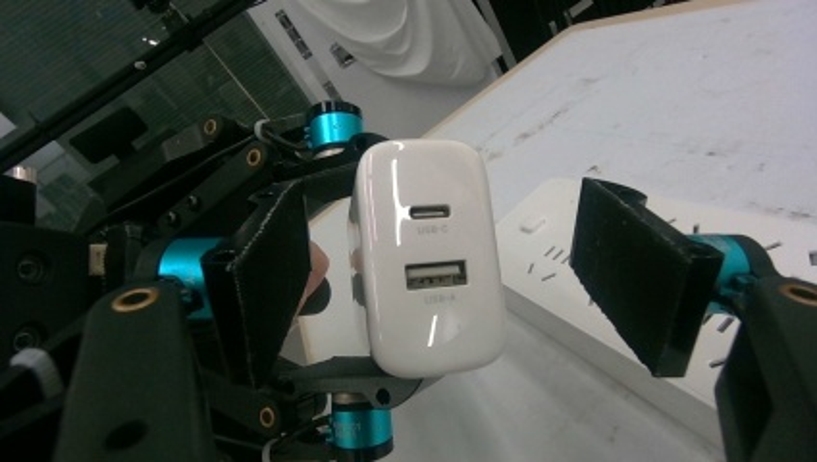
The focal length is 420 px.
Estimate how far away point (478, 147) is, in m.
0.46
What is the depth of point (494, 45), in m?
1.70
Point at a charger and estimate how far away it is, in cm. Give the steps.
Pixel: (428, 260)
Edge pixels: (410, 140), (442, 374)
Size in the image = √((442 − 410)² + (374 − 140)²) = 236 px
True size ≈ 4.8 cm
Depth = focal length × true size / size in the image = 420 × 4.8 / 236 = 8.5 cm
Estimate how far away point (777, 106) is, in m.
0.26
